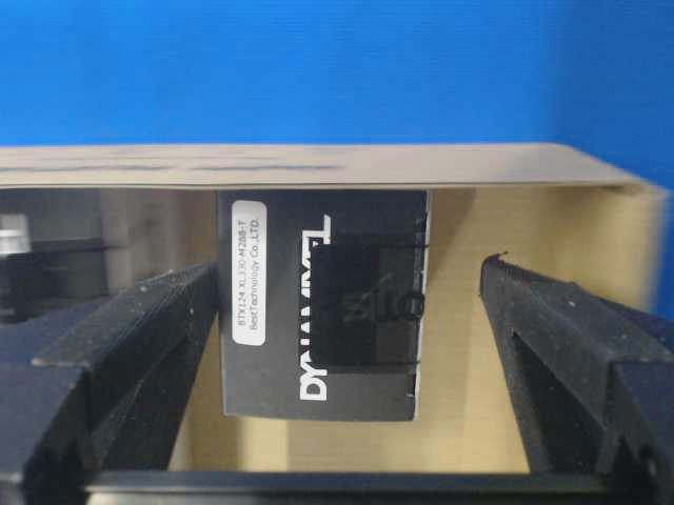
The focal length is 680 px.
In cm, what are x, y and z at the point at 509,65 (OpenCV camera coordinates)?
(4.6, -5.0, 17.7)

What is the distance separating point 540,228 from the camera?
0.689ft

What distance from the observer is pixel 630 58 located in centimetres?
18.0

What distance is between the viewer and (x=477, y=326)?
0.221 meters

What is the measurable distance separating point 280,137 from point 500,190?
0.071 metres

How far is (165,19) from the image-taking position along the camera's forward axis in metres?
0.175

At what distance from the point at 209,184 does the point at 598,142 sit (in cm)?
10.7

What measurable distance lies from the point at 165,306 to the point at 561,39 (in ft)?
0.408

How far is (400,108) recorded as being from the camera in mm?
180

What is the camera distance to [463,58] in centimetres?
17.6

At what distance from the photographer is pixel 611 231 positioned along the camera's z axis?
16.3 centimetres

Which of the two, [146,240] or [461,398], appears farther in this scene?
[461,398]

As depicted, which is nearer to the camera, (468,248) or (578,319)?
(578,319)

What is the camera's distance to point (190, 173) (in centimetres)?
14.1

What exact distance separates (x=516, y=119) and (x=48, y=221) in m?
0.120

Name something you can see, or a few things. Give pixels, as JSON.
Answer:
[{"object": "seventh black box", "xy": [317, 317]}]

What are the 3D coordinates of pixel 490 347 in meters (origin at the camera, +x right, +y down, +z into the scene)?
(0.051, 0.029, 0.223)

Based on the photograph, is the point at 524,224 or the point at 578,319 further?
the point at 524,224
